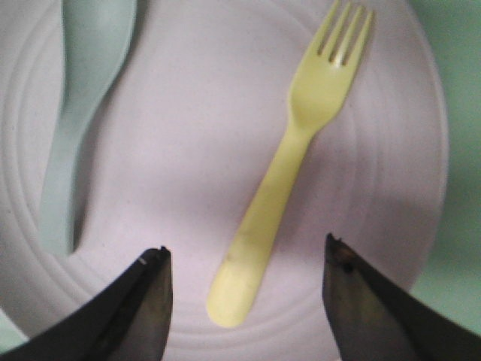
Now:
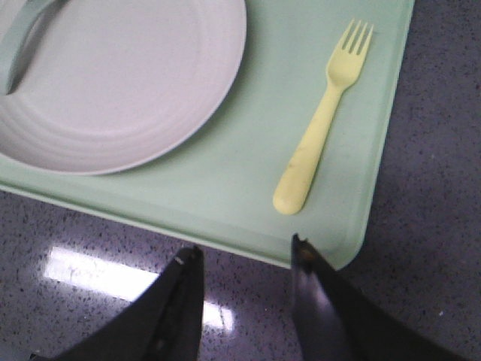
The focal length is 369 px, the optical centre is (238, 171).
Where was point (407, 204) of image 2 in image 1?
out of view
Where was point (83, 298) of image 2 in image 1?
out of view
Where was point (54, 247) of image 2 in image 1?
out of view
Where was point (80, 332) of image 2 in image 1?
out of view
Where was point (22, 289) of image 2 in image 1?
out of view
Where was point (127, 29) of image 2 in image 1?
[221, 128]
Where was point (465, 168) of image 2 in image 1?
out of view
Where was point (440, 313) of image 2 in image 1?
out of view
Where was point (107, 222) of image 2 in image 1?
out of view
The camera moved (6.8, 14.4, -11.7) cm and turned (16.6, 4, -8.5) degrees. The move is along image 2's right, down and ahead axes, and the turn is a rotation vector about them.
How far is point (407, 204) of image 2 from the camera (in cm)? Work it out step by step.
Match in image 1: out of view, so can't triangulate
Depth ≈ 27.1 cm
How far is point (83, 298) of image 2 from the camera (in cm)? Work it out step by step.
Match in image 1: out of view, so can't triangulate
Depth ≈ 26.4 cm
